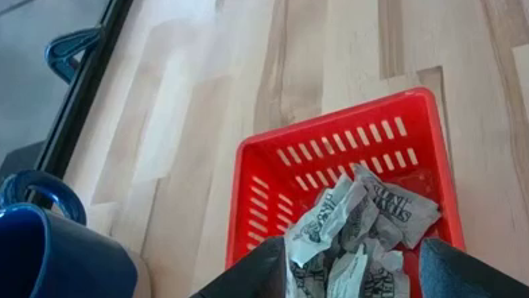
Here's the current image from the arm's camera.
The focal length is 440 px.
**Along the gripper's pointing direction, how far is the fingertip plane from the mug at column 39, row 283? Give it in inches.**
3.8 inches

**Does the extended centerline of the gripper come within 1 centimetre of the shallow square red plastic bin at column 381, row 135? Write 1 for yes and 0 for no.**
0

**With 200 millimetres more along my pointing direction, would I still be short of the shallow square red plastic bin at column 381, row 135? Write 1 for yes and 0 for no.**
0

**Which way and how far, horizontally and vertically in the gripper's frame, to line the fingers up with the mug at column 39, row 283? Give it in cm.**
15.4 centimetres left; 7.2 centimetres down

